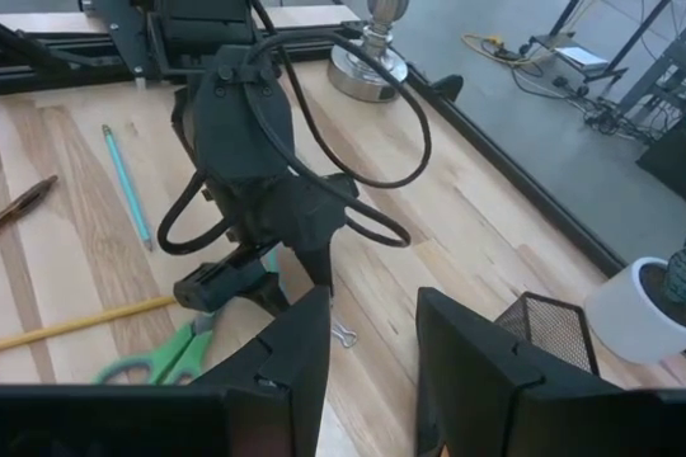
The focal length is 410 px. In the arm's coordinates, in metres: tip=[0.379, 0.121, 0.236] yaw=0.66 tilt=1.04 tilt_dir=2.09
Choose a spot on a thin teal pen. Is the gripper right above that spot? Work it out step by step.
Thin teal pen: at (126, 184)
Where the gripper would land: below the picture
Offset right in the picture ≈ -0.172 m
Offset up in the picture ≈ 0.248 m
Picture right, in the arm's axes = (cos(yaw), sin(yaw)) = (cos(0.66), sin(0.66)) = (0.790, 0.613)
Picture up, in the arm's axes = (-sin(yaw), cos(yaw)) = (-0.613, 0.790)
Move = offset right × picture right + offset up × picture up = -0.172 × (0.790, 0.613) + 0.248 × (-0.613, 0.790) = (-0.288, 0.090) m
Goal = tip + move = (0.379, 0.121) + (-0.288, 0.090) = (0.091, 0.211) m
Distance to move = √((-0.288)² + 0.090²) = 0.302 m
Lined up (within 0.02 m)? 0.302 ≥ 0.02, so no
